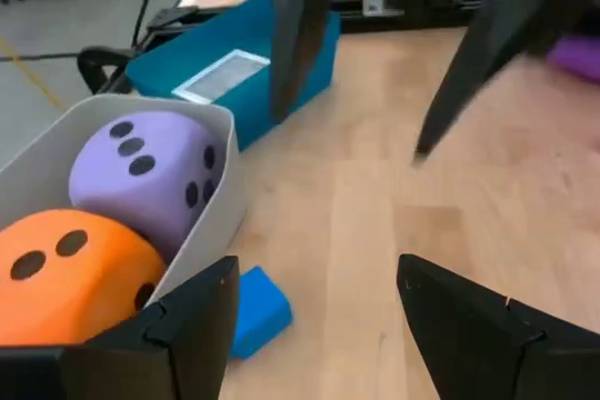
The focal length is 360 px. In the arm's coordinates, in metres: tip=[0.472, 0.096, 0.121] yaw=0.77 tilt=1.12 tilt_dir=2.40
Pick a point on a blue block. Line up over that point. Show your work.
Blue block: at (263, 307)
Spot straight below the gripper: (332, 391)
Offset right in the image ≈ -0.034 m
Offset up in the image ≈ 0.037 m
Image right, in the arm's axes = (cos(yaw), sin(yaw)) = (cos(0.77), sin(0.77)) = (0.718, 0.696)
Image up, in the arm's axes = (-sin(yaw), cos(yaw)) = (-0.696, 0.718)
Move = offset right · image right + offset up · image up = -0.034 · (0.718, 0.696) + 0.037 · (-0.696, 0.718) = (-0.050, 0.003) m
Target = tip + move = (0.472, 0.096) + (-0.050, 0.003) = (0.422, 0.099) m
Distance to move = √((-0.050)² + 0.003²) = 0.050 m
Lined up to begin with (within 0.02 m)? 0.050 ≥ 0.02, so no
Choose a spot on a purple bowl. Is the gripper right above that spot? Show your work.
Purple bowl: at (599, 59)
Spot straight below the gripper: (332, 391)
Offset right in the image ≈ 0.256 m
Offset up in the image ≈ 0.242 m
Image right, in the arm's axes = (cos(yaw), sin(yaw)) = (cos(0.77), sin(0.77)) = (0.718, 0.696)
Image up, in the arm's axes = (-sin(yaw), cos(yaw)) = (-0.696, 0.718)
Move = offset right · image right + offset up · image up = 0.256 · (0.718, 0.696) + 0.242 · (-0.696, 0.718) = (0.015, 0.352) m
Target = tip + move = (0.472, 0.096) + (0.015, 0.352) = (0.487, 0.448) m
Distance to move = √(0.015² + 0.352²) = 0.352 m
Lined up (within 0.02 m)? 0.352 ≥ 0.02, so no
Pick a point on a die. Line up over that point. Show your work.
Die: at (61, 277)
Spot straight below the gripper: (332, 391)
Offset right in the image ≈ -0.122 m
Offset up in the image ≈ 0.031 m
Image right, in the arm's axes = (cos(yaw), sin(yaw)) = (cos(0.77), sin(0.77)) = (0.718, 0.696)
Image up, in the arm's axes = (-sin(yaw), cos(yaw)) = (-0.696, 0.718)
Move = offset right · image right + offset up · image up = -0.122 · (0.718, 0.696) + 0.031 · (-0.696, 0.718) = (-0.109, -0.063) m
Target = tip + move = (0.472, 0.096) + (-0.109, -0.063) = (0.363, 0.033) m
Distance to move = √((-0.109)² + (-0.063)²) = 0.126 m
Lined up to begin with (within 0.02 m)? 0.126 ≥ 0.02, so no
